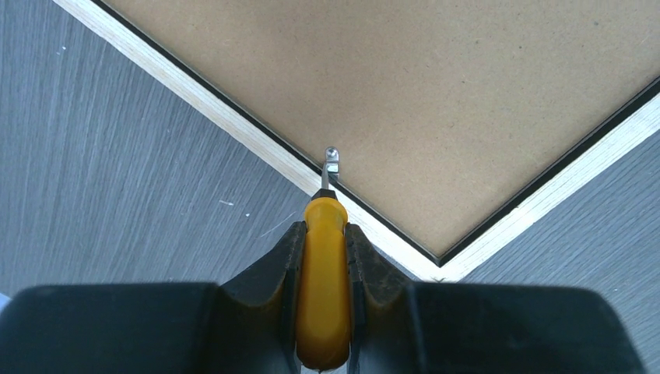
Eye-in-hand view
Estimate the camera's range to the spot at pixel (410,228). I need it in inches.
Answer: Approx. 8.7 inches.
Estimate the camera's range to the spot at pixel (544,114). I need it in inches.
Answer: Approx. 6.9 inches.
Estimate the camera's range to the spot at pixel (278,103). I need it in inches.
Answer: Approx. 7.9 inches.
